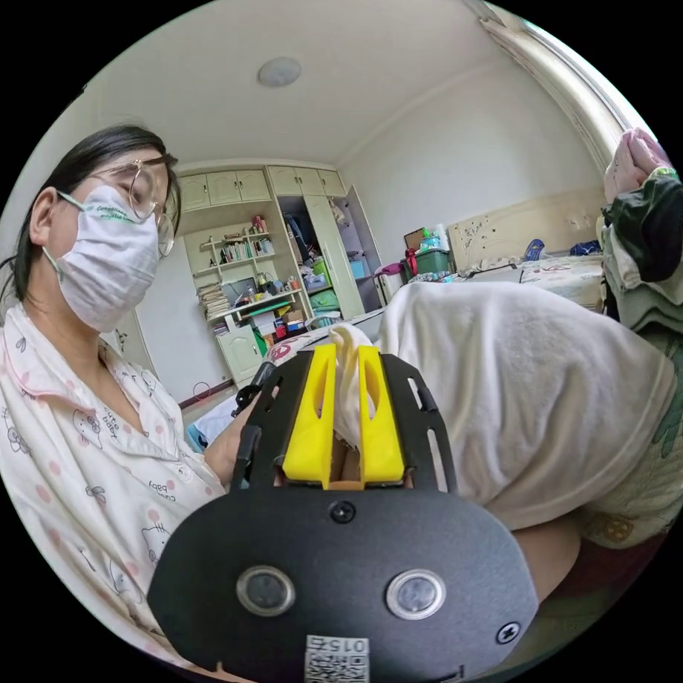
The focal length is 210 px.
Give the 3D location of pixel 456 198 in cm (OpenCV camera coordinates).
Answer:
(151.7, -191.9, 217.6)

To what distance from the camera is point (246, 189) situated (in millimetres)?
2577

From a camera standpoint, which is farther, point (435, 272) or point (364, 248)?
point (364, 248)

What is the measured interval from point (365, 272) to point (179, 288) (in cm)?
320.7

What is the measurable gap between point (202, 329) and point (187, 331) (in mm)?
241

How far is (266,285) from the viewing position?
10.193 ft

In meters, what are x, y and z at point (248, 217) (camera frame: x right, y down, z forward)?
(-1.566, -2.098, 3.003)

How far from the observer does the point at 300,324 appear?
3007 millimetres

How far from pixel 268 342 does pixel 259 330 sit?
0.745 ft

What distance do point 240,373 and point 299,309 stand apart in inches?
50.10

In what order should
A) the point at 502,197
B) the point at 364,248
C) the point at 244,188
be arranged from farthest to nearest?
the point at 364,248 → the point at 244,188 → the point at 502,197

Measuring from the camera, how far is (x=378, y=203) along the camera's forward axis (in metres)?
3.106

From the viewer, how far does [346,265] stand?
136.61 inches

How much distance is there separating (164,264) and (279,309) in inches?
81.10

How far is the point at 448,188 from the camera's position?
86.49 inches

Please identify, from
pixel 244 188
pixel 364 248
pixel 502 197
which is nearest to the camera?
pixel 502 197

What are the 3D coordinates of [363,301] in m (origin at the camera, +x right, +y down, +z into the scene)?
(0.406, -0.758, 3.875)

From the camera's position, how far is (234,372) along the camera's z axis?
8.235ft

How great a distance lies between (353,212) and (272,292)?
214.6 centimetres

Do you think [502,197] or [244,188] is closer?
[502,197]

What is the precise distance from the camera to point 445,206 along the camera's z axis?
2.347m

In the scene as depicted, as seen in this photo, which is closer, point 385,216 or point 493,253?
point 493,253

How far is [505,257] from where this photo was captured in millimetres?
1792
